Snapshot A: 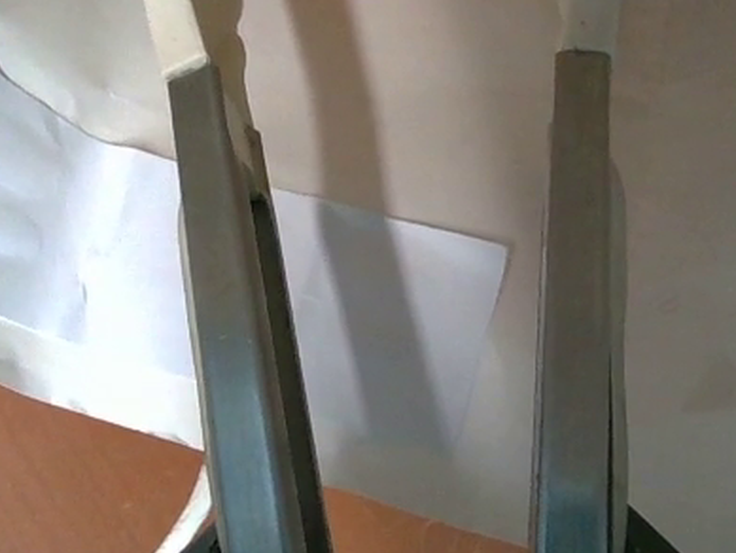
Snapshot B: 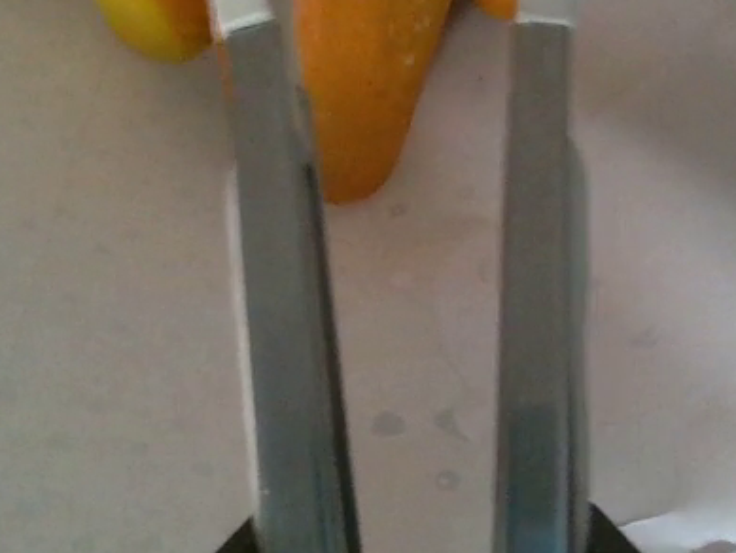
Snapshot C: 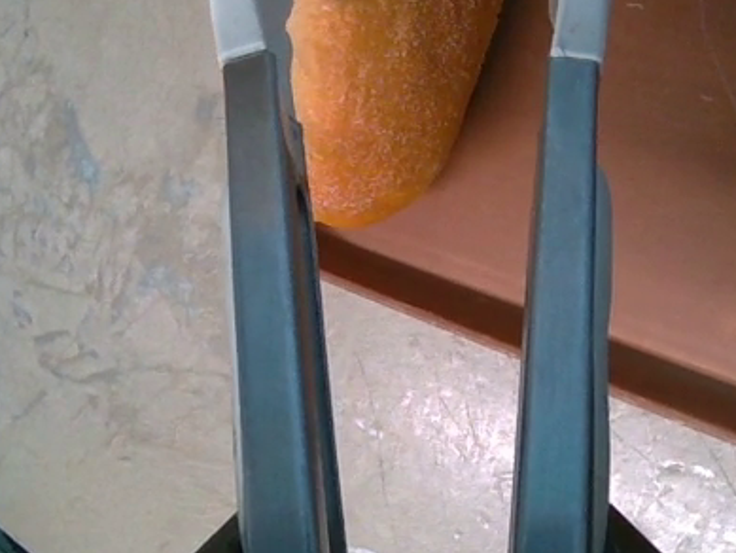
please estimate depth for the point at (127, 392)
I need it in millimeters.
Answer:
283mm
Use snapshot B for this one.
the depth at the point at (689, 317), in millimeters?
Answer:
179mm
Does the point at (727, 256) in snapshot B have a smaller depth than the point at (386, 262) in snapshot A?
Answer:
Yes
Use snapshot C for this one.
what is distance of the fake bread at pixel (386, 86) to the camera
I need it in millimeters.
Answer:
152mm
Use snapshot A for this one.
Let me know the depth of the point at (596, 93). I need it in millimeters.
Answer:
94mm
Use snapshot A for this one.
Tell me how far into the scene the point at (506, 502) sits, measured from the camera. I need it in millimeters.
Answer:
226mm
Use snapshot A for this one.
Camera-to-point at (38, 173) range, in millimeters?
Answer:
178mm
